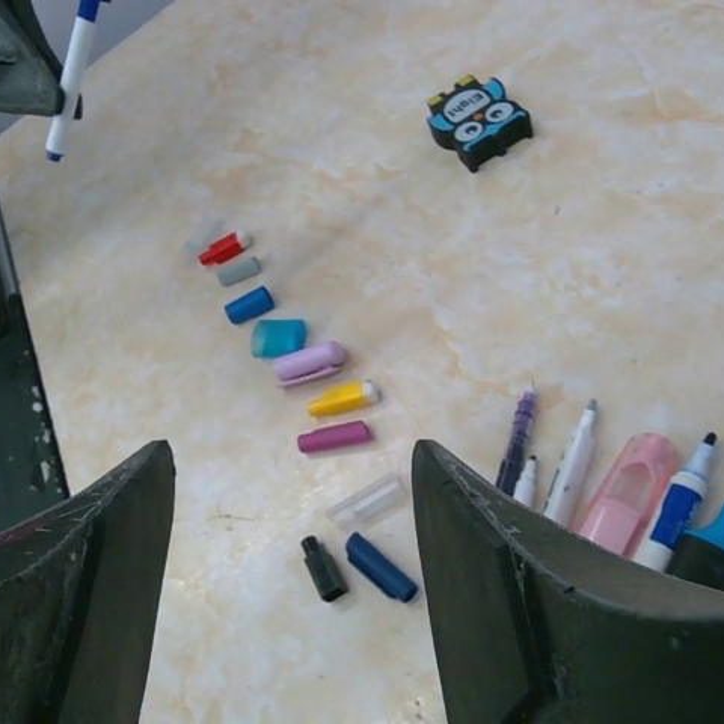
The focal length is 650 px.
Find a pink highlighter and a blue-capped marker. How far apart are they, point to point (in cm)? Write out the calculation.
Pink highlighter: at (623, 504), depth ≈ 28.7 cm
Blue-capped marker: at (365, 557), depth ≈ 32.5 cm
Difference across the image ≈ 11.6 cm
Depth difference = 32.5 - 28.7 = 3.8 cm
Total distance = sqrt(difference across the image^2 + depth difference^2) = sqrt(11.6^2 + 3.8^2) = 12.2 cm
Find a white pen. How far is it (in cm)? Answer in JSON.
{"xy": [575, 463], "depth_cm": 30.5}
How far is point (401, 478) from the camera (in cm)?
34.8
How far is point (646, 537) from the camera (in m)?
0.28
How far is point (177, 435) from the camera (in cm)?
42.7
